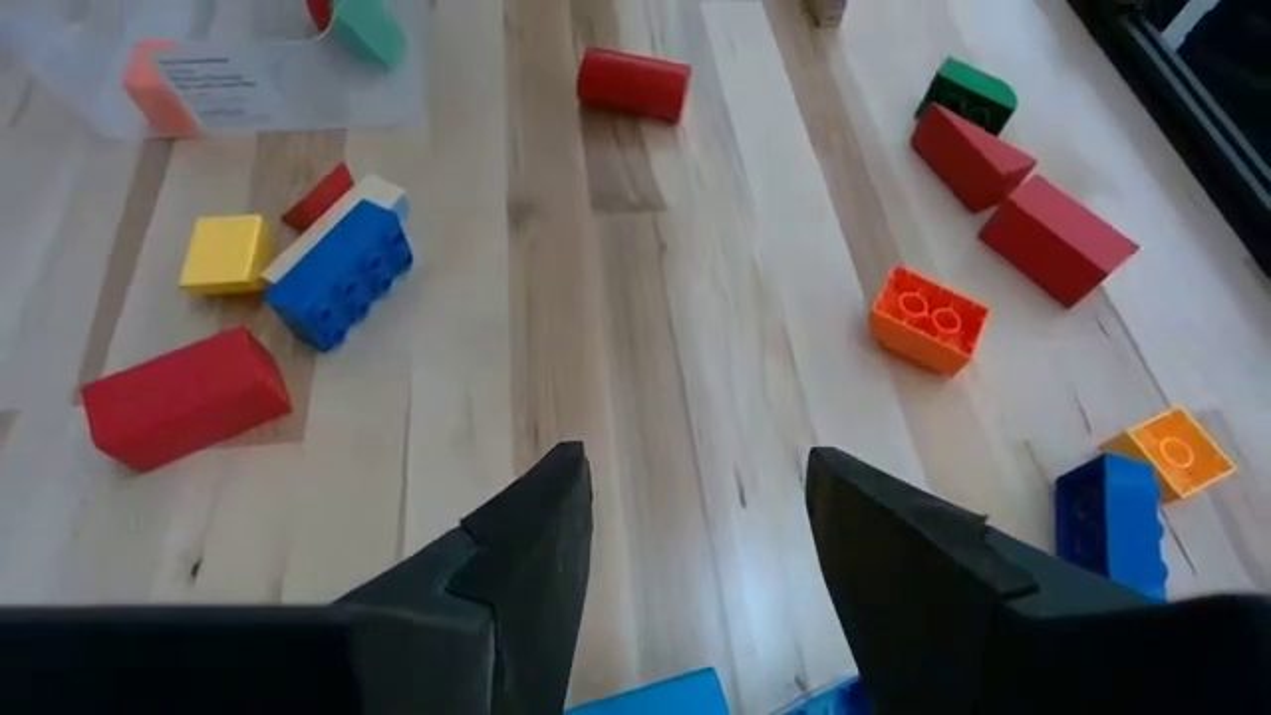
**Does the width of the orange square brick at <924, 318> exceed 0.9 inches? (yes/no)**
Yes

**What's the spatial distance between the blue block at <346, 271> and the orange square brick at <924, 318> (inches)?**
10.3 inches

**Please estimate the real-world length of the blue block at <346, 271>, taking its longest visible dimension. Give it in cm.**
6.7 centimetres

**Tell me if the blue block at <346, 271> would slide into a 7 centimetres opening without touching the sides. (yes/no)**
Yes

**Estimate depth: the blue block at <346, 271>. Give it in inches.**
11.0 inches

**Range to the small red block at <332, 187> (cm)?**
31.6 centimetres

